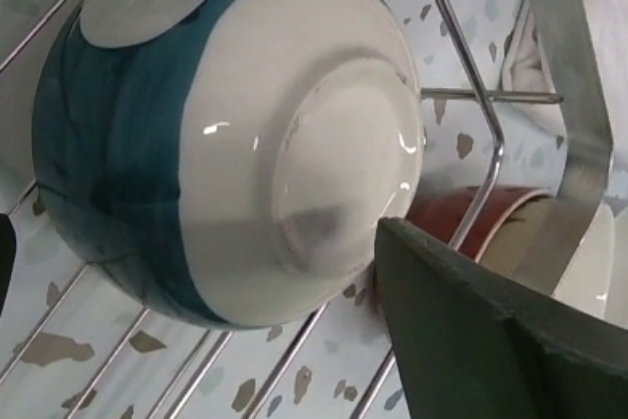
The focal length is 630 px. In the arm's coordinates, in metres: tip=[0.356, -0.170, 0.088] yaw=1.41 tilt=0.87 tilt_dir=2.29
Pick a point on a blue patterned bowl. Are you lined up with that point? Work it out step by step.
Blue patterned bowl: at (228, 138)
Spot straight below the gripper: (192, 227)
Error right in the picture ~ 0.001 m
Error up in the picture ~ 0.024 m
Picture right, in the arm's axes = (cos(yaw), sin(yaw)) = (cos(1.41), sin(1.41)) = (0.160, 0.987)
Picture up, in the arm's axes = (-sin(yaw), cos(yaw)) = (-0.987, 0.160)
Move = error right * picture right + error up * picture up = 0.001 * (0.160, 0.987) + 0.024 * (-0.987, 0.160) = (-0.024, 0.005) m
Goal = tip + move = (0.356, -0.170) + (-0.024, 0.005) = (0.332, -0.165) m
Length of the move = sqrt((-0.024)**2 + 0.005**2) = 0.025 m
Lined up (within 0.02 m)? 0.025 >= 0.02, so no
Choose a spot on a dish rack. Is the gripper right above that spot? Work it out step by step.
Dish rack: at (564, 34)
Spot straight below the gripper: (192, 227)
Error right in the picture ~ 0.099 m
Error up in the picture ~ 0.044 m
Picture right, in the arm's axes = (cos(yaw), sin(yaw)) = (cos(1.41), sin(1.41)) = (0.160, 0.987)
Picture up, in the arm's axes = (-sin(yaw), cos(yaw)) = (-0.987, 0.160)
Move = error right * picture right + error up * picture up = 0.099 * (0.160, 0.987) + 0.044 * (-0.987, 0.160) = (-0.028, 0.105) m
Goal = tip + move = (0.356, -0.170) + (-0.028, 0.105) = (0.328, -0.065) m
Length of the move = sqrt((-0.028)**2 + 0.105**2) = 0.109 m
Lined up (within 0.02 m)? 0.109 >= 0.02, so no
